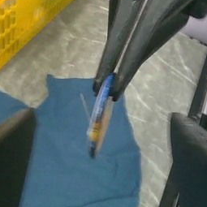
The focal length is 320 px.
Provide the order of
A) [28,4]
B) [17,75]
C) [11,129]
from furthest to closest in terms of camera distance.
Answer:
[17,75]
[28,4]
[11,129]

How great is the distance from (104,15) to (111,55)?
2.302ft

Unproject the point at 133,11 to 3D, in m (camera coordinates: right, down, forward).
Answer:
(0.014, -0.043, 0.144)

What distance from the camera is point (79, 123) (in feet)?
2.08

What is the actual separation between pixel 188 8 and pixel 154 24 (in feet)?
0.17

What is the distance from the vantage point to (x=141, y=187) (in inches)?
23.56

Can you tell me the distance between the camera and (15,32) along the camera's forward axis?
610 millimetres

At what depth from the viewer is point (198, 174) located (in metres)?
0.10

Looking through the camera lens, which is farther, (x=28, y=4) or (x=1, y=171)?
(x=28, y=4)

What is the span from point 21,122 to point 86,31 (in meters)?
0.67

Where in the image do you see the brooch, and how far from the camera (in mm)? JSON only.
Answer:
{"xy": [101, 118], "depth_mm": 150}

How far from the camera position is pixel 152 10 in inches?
5.62

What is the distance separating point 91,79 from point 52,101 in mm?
106

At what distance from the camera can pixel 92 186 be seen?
0.57m

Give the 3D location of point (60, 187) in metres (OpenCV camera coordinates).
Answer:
(-0.074, 0.143, 0.560)

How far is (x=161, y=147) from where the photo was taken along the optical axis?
0.65 meters

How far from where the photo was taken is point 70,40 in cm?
75.3

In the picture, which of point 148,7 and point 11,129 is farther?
point 148,7
